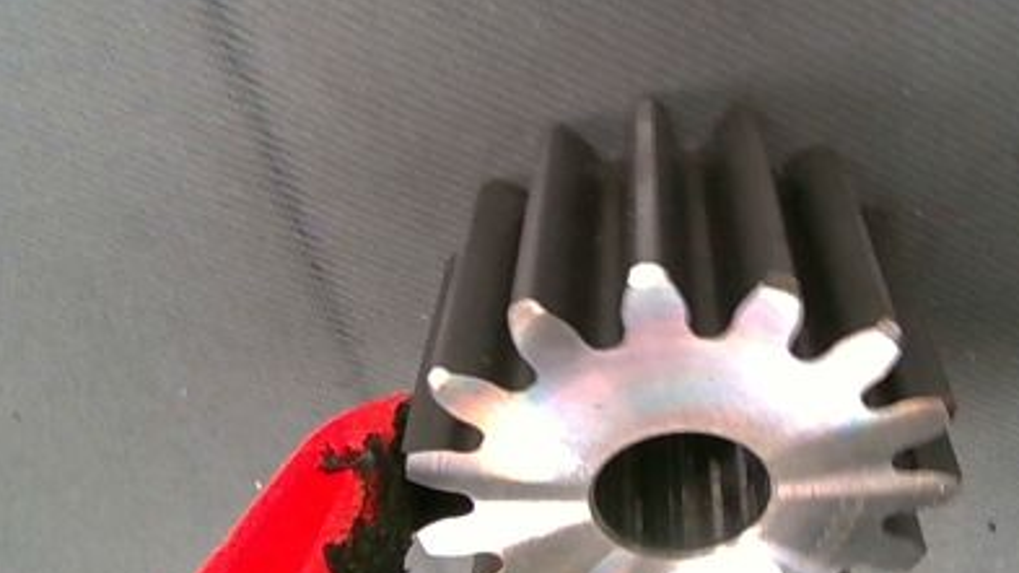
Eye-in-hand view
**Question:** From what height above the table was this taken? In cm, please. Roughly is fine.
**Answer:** The camera is at 9cm.

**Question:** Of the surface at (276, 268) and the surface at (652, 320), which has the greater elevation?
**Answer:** It's the surface at (652, 320).

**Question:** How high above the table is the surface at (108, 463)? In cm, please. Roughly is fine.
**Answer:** Its height is 0cm.

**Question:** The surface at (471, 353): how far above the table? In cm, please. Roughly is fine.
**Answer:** It's 3cm up.

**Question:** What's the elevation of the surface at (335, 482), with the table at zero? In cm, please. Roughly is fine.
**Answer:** It's 4cm up.

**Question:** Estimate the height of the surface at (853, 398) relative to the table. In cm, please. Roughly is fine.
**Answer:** It's 3cm up.

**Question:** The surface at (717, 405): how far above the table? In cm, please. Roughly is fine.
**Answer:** Its height is 3cm.

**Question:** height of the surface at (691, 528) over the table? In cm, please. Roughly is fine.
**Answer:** It's 3cm up.

